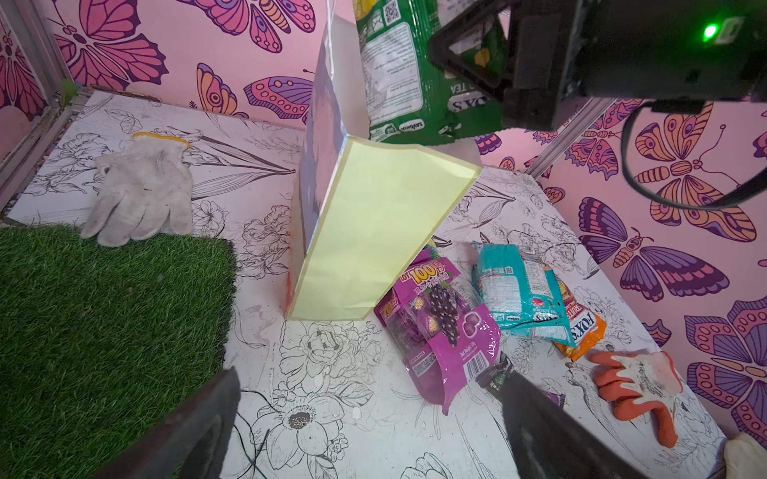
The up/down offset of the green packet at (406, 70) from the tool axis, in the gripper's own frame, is 100 mm up.
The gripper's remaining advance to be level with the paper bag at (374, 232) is 147 mm.
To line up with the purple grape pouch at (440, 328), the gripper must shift right.
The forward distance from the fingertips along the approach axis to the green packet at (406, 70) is 175 mm.
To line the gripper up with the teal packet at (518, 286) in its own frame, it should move 260 mm right and 191 mm down.
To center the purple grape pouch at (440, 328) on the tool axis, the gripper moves 97 mm right and 172 mm down.
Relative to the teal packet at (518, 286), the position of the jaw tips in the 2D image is lower.
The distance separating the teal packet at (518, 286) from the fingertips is 444 mm.
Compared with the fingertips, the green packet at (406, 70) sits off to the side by 33 mm right.
